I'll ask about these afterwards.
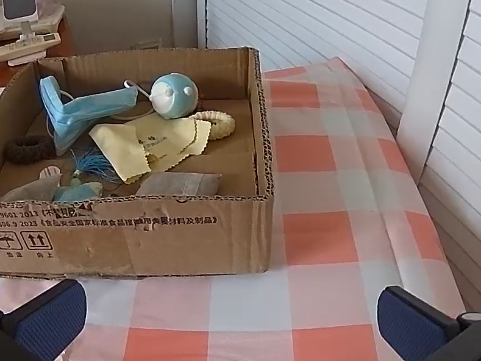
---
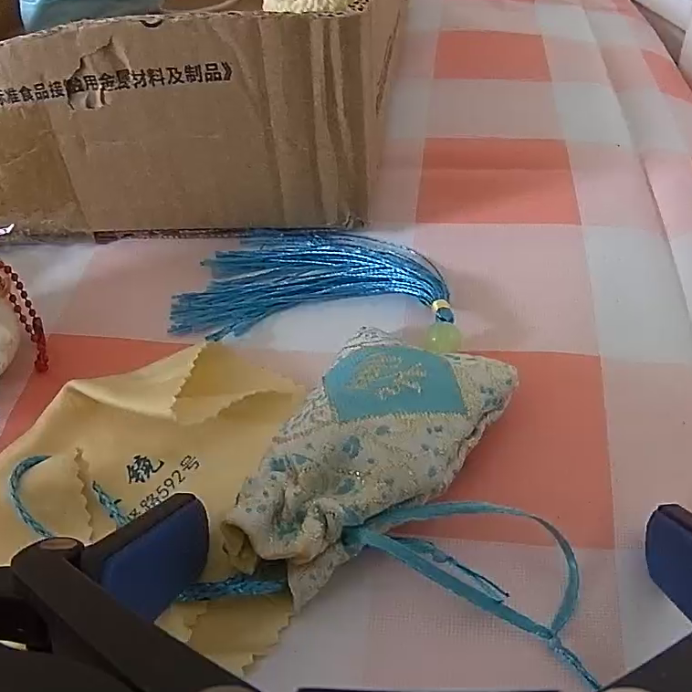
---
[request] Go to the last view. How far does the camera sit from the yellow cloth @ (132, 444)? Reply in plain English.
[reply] The yellow cloth @ (132, 444) has a depth from the camera of 16.0 centimeters.
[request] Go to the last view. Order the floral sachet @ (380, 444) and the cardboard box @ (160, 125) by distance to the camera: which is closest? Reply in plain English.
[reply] Looking at the floral sachet @ (380, 444) and the cardboard box @ (160, 125), what sits nearer the lens is the floral sachet.
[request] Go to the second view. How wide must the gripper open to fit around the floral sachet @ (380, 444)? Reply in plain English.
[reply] The real-world width of the floral sachet @ (380, 444) is close to 3.4 centimeters.
